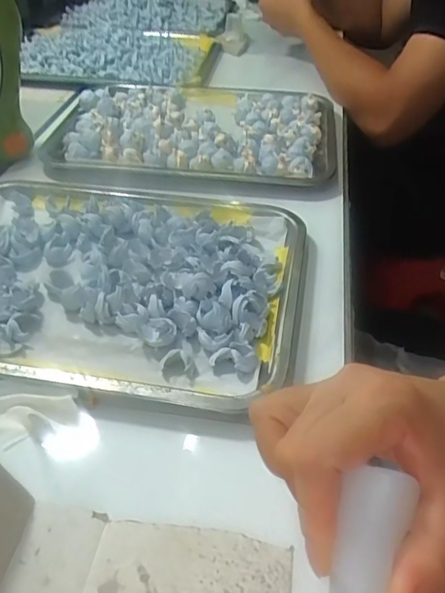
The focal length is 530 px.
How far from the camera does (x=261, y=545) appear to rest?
30.1 cm

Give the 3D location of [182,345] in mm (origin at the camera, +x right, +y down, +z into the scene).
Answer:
(-31, 38, 412)

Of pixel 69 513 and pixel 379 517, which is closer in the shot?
pixel 379 517

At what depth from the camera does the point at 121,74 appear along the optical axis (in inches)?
32.93

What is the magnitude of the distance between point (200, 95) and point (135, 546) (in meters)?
0.64

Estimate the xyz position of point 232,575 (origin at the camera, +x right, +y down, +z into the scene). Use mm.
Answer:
(5, 154, 288)

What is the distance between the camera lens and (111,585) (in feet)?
0.93

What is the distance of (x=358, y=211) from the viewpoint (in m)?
0.94

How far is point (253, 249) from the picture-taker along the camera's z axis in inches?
20.49

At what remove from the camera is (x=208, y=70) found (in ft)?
2.89

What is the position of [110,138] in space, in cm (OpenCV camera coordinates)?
(-13.1, -18.6, 62.9)

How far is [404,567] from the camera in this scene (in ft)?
0.59

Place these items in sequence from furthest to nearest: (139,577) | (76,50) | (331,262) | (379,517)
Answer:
(76,50), (331,262), (139,577), (379,517)

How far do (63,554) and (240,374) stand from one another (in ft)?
0.54

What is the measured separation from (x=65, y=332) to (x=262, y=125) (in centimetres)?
38.1

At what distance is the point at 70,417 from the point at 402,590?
0.25 m

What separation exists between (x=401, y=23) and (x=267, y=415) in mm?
1028

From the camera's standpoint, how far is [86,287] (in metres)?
0.45

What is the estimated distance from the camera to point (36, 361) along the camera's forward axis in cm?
40.2

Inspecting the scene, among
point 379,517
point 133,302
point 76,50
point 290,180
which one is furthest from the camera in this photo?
point 76,50

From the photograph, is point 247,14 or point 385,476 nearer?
point 385,476

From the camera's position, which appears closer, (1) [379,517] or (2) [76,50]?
(1) [379,517]

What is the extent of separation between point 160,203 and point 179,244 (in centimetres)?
8.6
